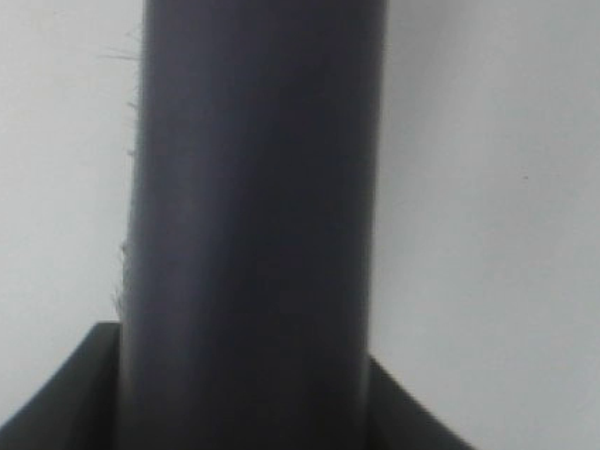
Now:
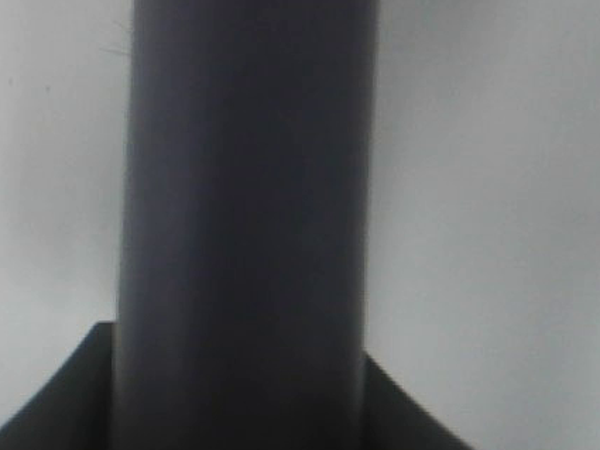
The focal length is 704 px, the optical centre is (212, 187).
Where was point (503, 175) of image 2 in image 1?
out of view
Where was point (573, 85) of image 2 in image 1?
out of view
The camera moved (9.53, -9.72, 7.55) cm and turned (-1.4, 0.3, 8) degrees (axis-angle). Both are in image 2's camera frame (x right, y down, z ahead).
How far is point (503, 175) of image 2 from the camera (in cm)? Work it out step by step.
Same point in image 1: out of view, so can't triangulate
Depth ≈ 20.3 cm
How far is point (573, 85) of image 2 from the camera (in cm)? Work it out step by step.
Same point in image 1: out of view, so can't triangulate
Depth ≈ 19.9 cm
